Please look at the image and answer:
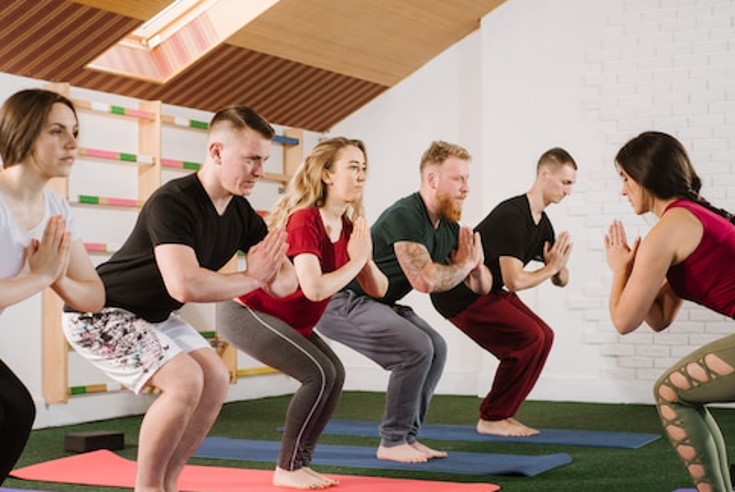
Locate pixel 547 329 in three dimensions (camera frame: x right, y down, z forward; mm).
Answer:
(894, 417, 5856)

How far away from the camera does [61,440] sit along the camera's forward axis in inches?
227

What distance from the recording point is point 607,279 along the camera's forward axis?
300 inches

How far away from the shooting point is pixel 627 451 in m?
5.27

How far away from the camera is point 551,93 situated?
25.7ft

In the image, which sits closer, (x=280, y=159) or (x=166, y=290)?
(x=166, y=290)

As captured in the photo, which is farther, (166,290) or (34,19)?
(34,19)

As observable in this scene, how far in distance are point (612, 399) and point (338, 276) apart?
400 centimetres

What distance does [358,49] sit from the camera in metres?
7.87

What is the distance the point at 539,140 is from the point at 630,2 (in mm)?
1063

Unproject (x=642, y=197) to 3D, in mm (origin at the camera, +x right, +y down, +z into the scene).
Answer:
(793, -140, 3386)

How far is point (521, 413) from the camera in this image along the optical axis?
6.95 meters

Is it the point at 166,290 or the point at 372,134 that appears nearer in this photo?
the point at 166,290

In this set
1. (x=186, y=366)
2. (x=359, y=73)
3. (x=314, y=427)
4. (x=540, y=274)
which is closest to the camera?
(x=186, y=366)

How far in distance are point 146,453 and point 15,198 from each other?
3.23ft

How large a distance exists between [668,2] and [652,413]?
2.63m

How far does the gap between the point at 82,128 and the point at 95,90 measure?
0.26 metres

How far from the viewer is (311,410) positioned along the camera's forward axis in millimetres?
4144

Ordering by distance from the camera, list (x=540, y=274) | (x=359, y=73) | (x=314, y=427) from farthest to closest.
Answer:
(x=359, y=73) → (x=540, y=274) → (x=314, y=427)

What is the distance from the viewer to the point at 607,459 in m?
5.03

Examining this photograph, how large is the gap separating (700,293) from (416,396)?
1853 millimetres

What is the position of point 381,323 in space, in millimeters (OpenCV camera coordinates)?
(56, 317, 4802)

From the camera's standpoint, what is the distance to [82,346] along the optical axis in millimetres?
3598
